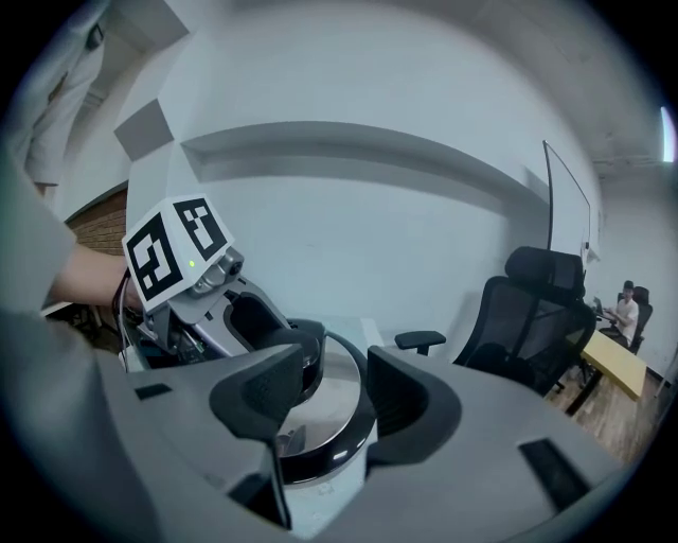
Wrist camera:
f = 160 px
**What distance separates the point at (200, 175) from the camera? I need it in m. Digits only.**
0.559

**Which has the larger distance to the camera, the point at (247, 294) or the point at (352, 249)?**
point at (352, 249)

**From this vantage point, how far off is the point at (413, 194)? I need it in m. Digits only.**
0.632

